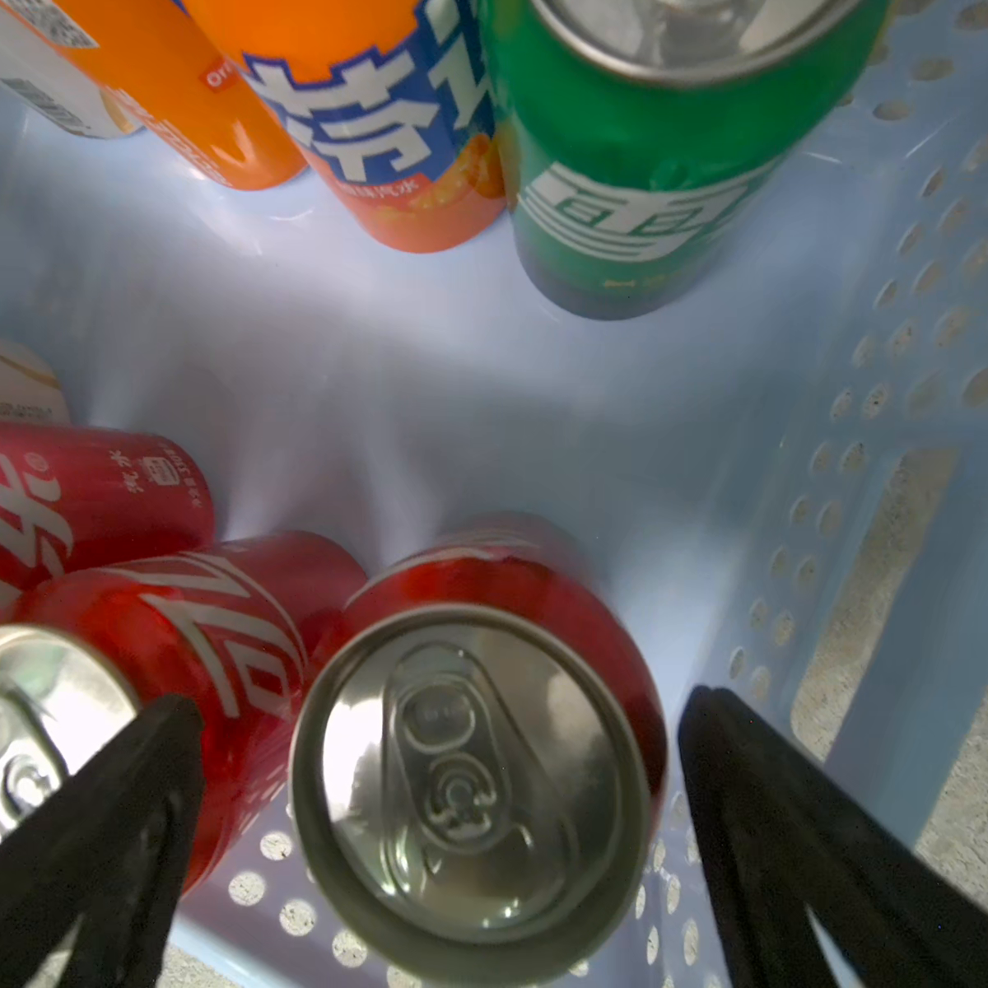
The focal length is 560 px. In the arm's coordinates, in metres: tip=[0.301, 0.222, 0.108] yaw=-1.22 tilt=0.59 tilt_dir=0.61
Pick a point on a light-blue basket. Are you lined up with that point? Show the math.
Light-blue basket: at (351, 389)
Where the gripper would land: (433, 805)
Offset right in the image ≈ -0.047 m
Offset up in the image ≈ 0.095 m
Image right, in the arm's axes = (cos(yaw), sin(yaw)) = (cos(-1.22), sin(-1.22)) = (0.344, -0.939)
Image up, in the arm's axes = (-sin(yaw), cos(yaw)) = (0.939, 0.344)
Move = offset right × image right + offset up × image up = -0.047 × (0.344, -0.939) + 0.095 × (0.939, 0.344) = (0.073, 0.077) m
Goal = tip + move = (0.301, 0.222) + (0.073, 0.077) = (0.374, 0.299) m
Length of the move = √(0.073² + 0.077²) = 0.106 m
Lined up (within 0.02 m)? 0.106 ≥ 0.02, so no
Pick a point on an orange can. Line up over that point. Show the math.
Orange can: at (368, 73)
Where the gripper would land: (433, 805)
Offset right in the image ≈ -0.014 m
Offset up in the image ≈ 0.127 m
Image right, in the arm's axes = (cos(yaw), sin(yaw)) = (cos(-1.22), sin(-1.22)) = (0.344, -0.939)
Image up, in the arm's axes = (-sin(yaw), cos(yaw)) = (0.939, 0.344)
Move = offset right × image right + offset up × image up = -0.014 × (0.344, -0.939) + 0.127 × (0.939, 0.344) = (0.114, 0.057) m
Goal = tip + move = (0.301, 0.222) + (0.114, 0.057) = (0.415, 0.279) m
Length of the move = √(0.114² + 0.057²) = 0.127 m
Already lined up (within 0.02 m)? 0.127 ≥ 0.02, so no
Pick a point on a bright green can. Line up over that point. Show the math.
Bright green can: at (659, 100)
Where the gripper would land: (433, 805)
Offset right in the image ≈ 0.036 m
Offset up in the image ≈ 0.105 m
Image right, in the arm's axes = (cos(yaw), sin(yaw)) = (cos(-1.22), sin(-1.22)) = (0.344, -0.939)
Image up, in the arm's axes = (-sin(yaw), cos(yaw)) = (0.939, 0.344)
Move = offset right × image right + offset up × image up = 0.036 × (0.344, -0.939) + 0.105 × (0.939, 0.344) = (0.111, 0.002) m
Goal = tip + move = (0.301, 0.222) + (0.111, 0.002) = (0.412, 0.224) m
Length of the move = √(0.111² + 0.002²) = 0.111 m
Already lined up (within 0.02 m)? 0.111 ≥ 0.02, so no
